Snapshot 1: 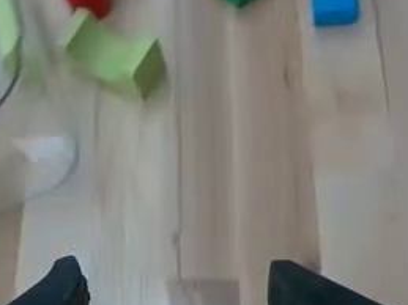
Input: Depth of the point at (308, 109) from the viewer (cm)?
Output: 31.4 centimetres
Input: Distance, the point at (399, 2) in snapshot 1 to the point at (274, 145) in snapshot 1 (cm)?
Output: 11.8 centimetres
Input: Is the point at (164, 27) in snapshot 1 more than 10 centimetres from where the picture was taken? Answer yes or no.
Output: yes
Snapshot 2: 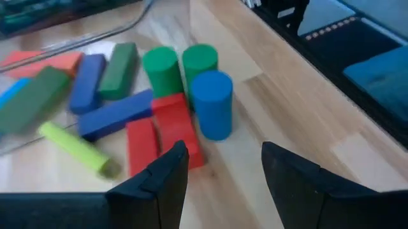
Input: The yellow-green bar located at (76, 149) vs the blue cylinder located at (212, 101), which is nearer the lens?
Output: the blue cylinder
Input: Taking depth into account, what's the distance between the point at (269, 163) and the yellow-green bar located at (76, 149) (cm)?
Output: 15.0 centimetres
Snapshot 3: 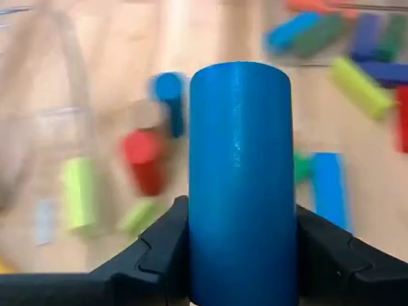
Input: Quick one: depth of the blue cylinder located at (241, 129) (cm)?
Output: 8.0 centimetres
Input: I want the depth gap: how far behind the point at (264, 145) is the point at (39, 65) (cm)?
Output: 27.4 centimetres
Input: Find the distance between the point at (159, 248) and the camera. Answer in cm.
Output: 6.8 centimetres
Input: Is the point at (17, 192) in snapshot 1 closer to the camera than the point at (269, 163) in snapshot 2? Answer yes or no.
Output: no
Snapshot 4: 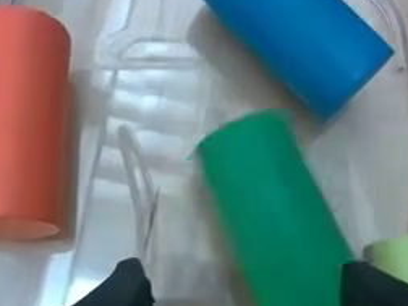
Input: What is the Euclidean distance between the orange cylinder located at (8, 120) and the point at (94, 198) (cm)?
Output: 4.0 centimetres
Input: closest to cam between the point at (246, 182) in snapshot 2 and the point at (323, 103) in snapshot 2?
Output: the point at (246, 182) in snapshot 2
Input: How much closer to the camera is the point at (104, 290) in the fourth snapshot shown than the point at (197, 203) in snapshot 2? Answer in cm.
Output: 7.2 centimetres
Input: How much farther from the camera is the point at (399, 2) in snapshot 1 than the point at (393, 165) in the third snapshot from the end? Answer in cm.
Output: 17.2 centimetres
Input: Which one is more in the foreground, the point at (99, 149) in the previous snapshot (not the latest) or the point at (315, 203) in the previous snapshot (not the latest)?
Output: the point at (315, 203) in the previous snapshot (not the latest)
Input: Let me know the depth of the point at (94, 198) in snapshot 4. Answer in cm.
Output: 16.7 centimetres
